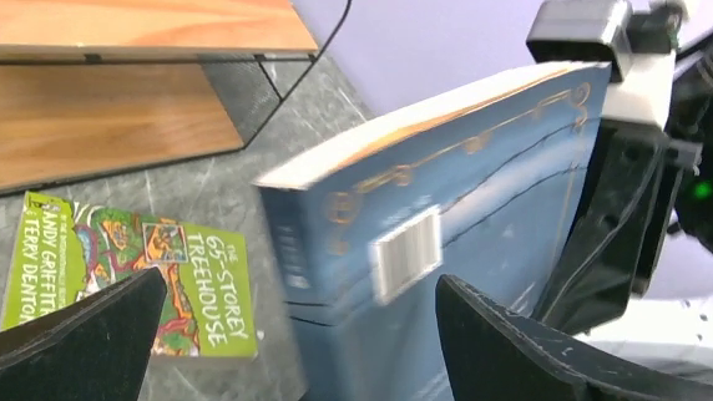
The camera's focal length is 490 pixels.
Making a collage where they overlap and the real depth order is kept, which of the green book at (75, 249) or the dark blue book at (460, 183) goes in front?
the dark blue book
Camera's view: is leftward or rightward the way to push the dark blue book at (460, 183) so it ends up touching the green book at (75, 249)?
leftward
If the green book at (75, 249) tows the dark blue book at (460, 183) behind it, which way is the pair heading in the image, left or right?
left
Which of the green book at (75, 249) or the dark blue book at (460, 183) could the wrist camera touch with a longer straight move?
the green book
